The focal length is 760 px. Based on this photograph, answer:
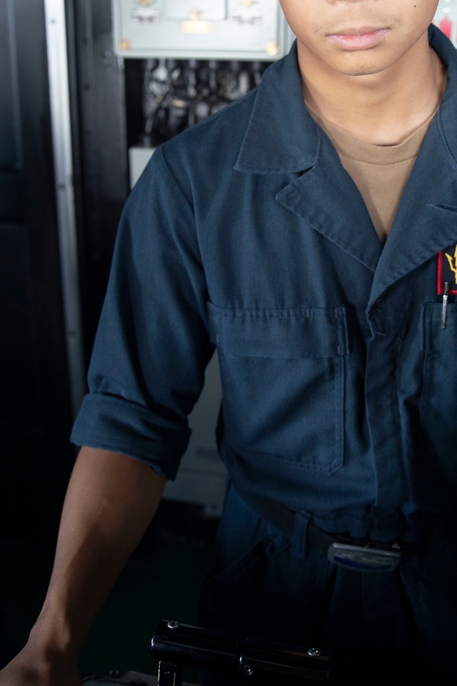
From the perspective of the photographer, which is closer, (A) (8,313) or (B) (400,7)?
(B) (400,7)

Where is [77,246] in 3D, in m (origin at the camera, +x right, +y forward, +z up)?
(-0.50, 2.56, 0.32)

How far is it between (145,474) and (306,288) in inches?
13.7

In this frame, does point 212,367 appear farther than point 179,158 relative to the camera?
Yes

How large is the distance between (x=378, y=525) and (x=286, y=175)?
0.54 meters

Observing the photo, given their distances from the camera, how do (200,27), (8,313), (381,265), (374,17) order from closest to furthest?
(374,17)
(381,265)
(200,27)
(8,313)

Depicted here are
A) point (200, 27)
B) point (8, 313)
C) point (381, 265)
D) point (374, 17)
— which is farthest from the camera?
point (8, 313)

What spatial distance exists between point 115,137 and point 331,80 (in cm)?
154

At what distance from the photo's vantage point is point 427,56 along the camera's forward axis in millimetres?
1107

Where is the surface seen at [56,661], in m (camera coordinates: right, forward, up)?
(-0.17, 0.82, -0.32)

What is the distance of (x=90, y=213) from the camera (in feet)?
8.44

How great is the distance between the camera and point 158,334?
3.67ft

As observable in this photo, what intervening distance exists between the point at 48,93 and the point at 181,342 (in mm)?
1601

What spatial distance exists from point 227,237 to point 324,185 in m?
0.16

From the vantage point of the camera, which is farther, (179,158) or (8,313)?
(8,313)

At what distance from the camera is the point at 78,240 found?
2556 mm

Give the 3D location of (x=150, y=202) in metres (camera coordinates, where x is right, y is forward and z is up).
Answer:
(-0.11, 1.11, 0.20)

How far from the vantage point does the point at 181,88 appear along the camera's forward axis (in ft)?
8.33

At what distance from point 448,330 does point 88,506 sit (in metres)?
0.56

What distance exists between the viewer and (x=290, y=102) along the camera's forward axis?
113cm

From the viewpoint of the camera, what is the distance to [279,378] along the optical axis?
1.14 meters

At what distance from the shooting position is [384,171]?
3.70 feet

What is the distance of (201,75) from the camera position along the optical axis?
2.51 meters
